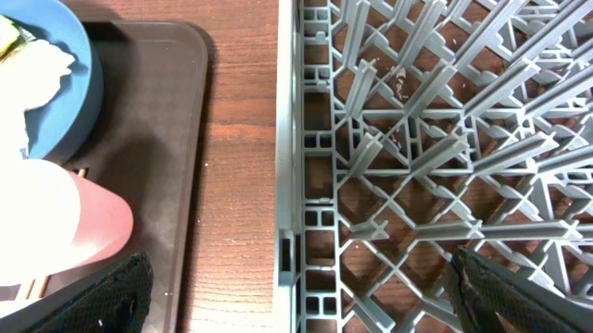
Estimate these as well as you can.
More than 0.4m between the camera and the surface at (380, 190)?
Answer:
Nope.
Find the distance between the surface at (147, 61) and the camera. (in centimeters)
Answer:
The camera sees the surface at (147, 61) at a depth of 30.9cm.
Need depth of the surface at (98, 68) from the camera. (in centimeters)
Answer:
The surface at (98, 68) appears at a camera distance of 27.7cm.
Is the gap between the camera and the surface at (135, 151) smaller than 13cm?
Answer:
Nope.
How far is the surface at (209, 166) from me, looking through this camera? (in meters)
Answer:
The surface at (209, 166) sits 0.280m from the camera.
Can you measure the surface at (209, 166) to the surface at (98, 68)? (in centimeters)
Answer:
The vector from the surface at (209, 166) to the surface at (98, 68) has a length of 13.7cm.
